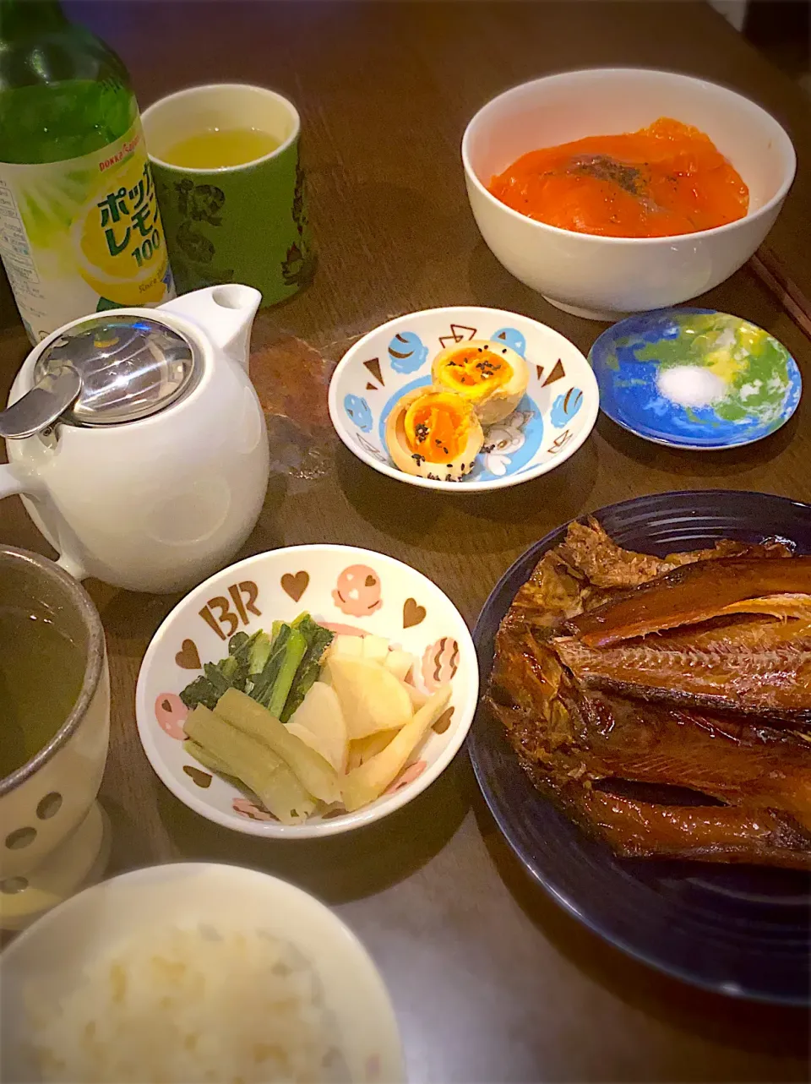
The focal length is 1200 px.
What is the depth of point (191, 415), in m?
0.437
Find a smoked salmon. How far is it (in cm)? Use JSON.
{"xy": [628, 184], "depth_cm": 59.0}
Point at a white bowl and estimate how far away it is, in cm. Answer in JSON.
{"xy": [331, 604], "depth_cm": 48.2}
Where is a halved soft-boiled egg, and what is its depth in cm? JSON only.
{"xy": [482, 376], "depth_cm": 54.7}
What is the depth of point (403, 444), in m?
0.532
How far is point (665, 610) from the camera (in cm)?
44.7
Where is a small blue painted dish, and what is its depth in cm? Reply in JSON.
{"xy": [507, 438], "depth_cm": 55.0}
